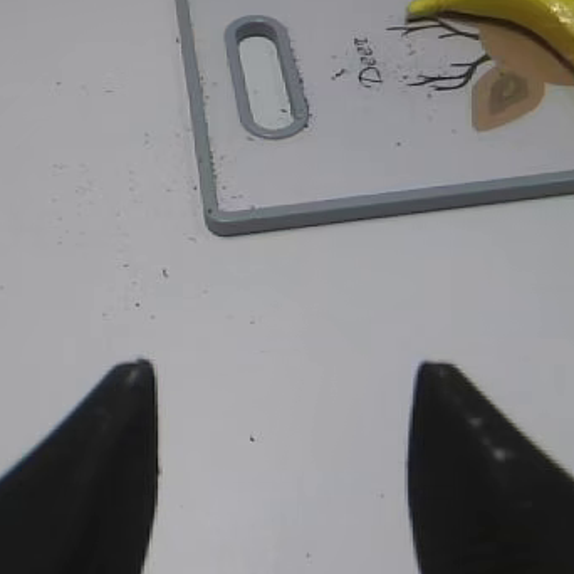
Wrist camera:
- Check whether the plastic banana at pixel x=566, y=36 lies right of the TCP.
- yes
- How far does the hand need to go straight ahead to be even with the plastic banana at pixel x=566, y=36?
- Close to 38.8cm.
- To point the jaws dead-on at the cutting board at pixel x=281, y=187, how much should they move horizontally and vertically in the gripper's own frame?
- Move 0.3cm to the right and 7.2cm down.
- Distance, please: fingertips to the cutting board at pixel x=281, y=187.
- 32.4cm in a straight line.
